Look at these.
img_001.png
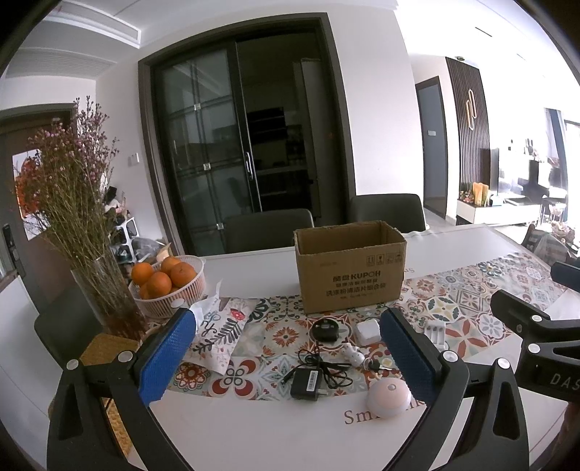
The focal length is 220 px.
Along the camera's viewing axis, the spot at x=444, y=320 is 379 mm out.
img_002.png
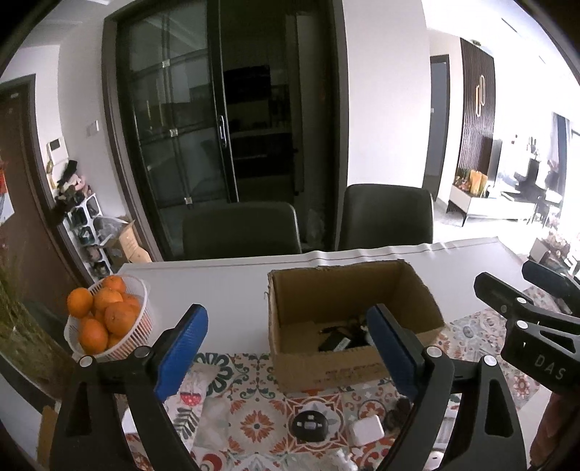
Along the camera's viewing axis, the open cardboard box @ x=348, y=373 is 269 mm out.
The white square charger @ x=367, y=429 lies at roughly 226 mm from the camera.
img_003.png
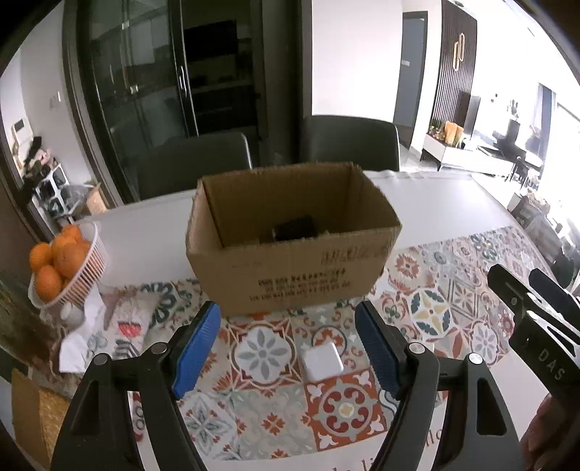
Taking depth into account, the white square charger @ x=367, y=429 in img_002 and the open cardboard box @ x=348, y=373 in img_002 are 102 mm apart.
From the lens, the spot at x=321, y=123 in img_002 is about 1331 mm away.
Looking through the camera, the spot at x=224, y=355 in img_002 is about 379 mm away.
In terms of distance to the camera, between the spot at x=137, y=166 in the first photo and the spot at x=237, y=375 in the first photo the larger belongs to the spot at x=137, y=166 in the first photo.
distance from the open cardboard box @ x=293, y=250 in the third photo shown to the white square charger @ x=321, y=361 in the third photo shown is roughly 143 mm
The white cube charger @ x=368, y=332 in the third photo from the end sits 378 mm from the camera.
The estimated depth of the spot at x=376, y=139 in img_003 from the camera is 702 mm.
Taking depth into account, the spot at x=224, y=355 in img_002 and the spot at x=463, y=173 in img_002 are 3061 mm apart.
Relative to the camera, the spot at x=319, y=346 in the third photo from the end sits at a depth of 403 mm.
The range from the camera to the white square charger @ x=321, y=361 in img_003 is 244 mm.
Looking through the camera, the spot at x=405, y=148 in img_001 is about 1401 mm away.
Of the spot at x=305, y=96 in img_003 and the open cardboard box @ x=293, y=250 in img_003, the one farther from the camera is the spot at x=305, y=96 in img_003.
